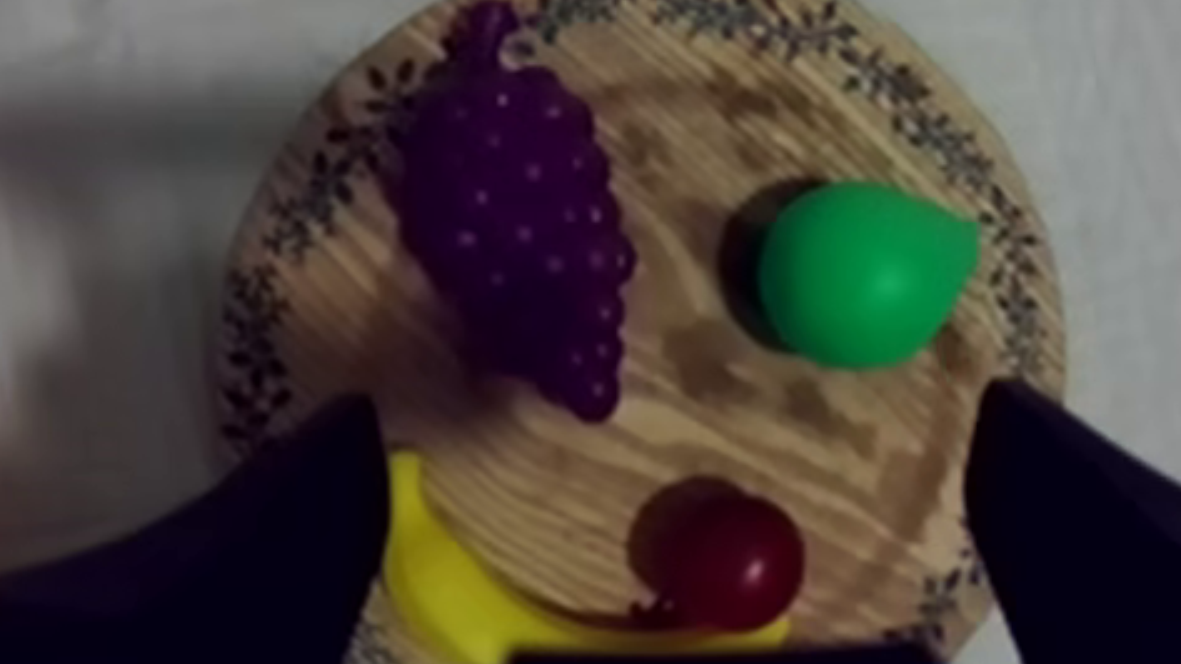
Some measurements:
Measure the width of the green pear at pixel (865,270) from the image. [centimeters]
Maybe 7 cm.

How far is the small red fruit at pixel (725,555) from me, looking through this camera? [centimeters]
Estimated at 31 cm.

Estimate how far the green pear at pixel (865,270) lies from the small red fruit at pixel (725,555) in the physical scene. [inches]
~4 in

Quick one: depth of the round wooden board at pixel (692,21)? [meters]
Roughly 0.35 m from the viewpoint.

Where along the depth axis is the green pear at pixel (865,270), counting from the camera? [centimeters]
Maybe 31 cm.

